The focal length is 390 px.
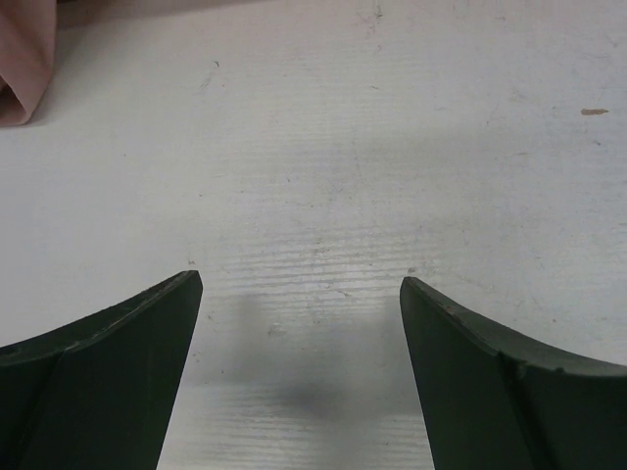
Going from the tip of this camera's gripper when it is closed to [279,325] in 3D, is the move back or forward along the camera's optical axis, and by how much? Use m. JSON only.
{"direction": "forward", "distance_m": 0.039}

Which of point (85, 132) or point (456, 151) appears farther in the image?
point (85, 132)

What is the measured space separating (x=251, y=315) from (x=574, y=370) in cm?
14.9

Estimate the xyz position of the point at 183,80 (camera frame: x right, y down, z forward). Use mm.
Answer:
(-74, -92, 221)

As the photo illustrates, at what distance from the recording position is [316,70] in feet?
0.705

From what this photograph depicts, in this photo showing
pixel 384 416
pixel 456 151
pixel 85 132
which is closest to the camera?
pixel 384 416

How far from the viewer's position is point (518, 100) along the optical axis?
0.200 meters

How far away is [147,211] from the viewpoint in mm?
208

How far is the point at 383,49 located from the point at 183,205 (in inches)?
5.50

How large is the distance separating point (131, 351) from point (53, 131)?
189 mm

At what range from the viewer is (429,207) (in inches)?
7.60

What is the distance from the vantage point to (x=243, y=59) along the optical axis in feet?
0.724

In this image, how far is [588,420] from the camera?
52mm

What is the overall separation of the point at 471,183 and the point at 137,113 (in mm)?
188

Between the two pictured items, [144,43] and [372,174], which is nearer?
[372,174]

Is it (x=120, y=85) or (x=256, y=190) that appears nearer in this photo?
(x=256, y=190)

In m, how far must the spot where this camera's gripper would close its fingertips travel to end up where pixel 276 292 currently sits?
0.045

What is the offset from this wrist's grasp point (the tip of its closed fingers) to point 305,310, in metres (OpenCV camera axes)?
(0.002, 0.018, 0.039)

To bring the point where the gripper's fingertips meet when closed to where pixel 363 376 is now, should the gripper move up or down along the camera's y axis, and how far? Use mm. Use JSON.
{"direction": "down", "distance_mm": 47}

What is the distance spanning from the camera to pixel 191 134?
0.214 metres

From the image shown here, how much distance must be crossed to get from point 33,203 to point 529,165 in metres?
0.269

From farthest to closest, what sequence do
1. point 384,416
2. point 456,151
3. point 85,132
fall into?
point 85,132 > point 456,151 > point 384,416

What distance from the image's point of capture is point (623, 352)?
0.560 ft

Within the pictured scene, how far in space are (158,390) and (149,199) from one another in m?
0.125

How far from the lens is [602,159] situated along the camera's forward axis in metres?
0.189

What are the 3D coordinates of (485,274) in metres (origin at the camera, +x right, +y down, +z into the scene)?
(0.083, 0.017, 0.184)

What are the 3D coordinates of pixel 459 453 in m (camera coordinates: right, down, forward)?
(0.035, 0.050, 0.089)
